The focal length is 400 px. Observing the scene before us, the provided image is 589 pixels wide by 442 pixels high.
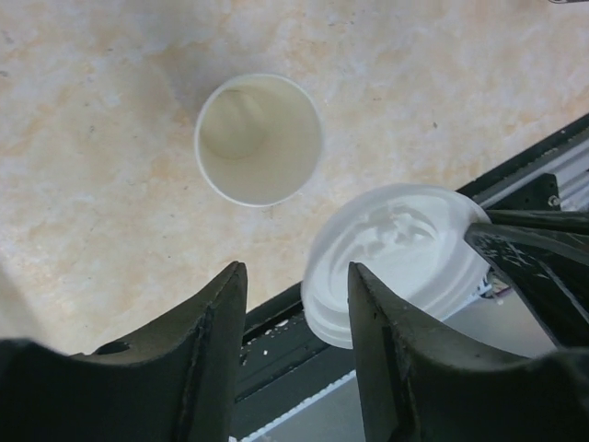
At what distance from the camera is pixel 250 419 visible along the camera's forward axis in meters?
0.47

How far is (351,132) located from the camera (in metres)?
0.40

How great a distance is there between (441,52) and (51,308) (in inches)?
17.78

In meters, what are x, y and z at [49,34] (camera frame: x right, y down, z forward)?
(-0.184, -0.140, 0.297)

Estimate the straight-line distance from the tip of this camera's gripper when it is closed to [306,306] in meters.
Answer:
0.03

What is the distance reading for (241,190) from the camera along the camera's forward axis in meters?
0.29

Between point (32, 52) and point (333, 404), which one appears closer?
point (32, 52)

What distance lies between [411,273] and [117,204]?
26.9 centimetres

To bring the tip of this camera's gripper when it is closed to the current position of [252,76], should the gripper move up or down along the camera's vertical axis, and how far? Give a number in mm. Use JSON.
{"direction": "up", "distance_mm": 110}

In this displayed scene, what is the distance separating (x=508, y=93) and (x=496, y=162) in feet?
0.26

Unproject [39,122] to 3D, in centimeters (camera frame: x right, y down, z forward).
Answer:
(-20.2, -7.8, 31.2)

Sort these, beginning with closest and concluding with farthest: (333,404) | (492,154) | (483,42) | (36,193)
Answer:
(36,193), (483,42), (492,154), (333,404)

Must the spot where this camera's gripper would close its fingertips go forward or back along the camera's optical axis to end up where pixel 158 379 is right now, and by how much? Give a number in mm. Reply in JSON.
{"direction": "back", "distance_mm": 92}

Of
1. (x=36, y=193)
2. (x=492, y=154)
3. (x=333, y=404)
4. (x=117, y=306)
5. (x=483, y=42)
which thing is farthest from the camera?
(x=333, y=404)

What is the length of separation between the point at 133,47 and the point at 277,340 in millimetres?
324

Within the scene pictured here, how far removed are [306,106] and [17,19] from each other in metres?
0.22

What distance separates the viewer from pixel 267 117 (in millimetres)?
363

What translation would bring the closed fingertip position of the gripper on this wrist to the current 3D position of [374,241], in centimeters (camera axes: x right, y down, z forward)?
(3.4, -1.0, 2.6)

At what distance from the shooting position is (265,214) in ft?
1.31

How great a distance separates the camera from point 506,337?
571 millimetres

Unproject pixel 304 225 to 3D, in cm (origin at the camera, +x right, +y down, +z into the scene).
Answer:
(1.0, 0.4, 41.7)

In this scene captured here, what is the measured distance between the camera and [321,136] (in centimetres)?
27.2

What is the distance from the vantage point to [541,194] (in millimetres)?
498

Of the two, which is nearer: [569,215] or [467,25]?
[569,215]

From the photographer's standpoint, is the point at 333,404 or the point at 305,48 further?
the point at 333,404

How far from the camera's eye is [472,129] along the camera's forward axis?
44.5 centimetres

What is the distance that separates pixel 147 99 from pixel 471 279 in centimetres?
28.3
